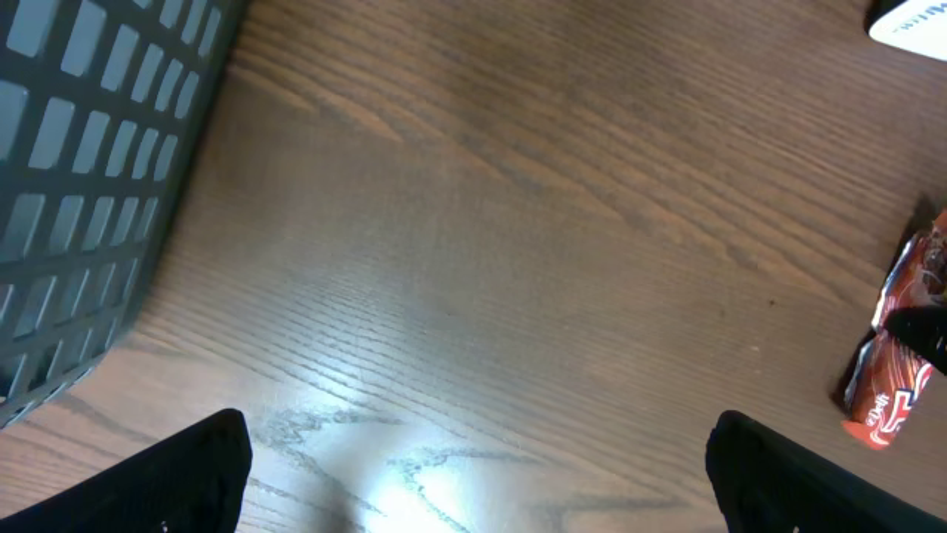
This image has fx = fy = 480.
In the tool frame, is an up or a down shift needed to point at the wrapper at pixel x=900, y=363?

down

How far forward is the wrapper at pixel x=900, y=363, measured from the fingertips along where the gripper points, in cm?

21.0 cm

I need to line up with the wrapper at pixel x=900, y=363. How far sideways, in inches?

12.1 in right

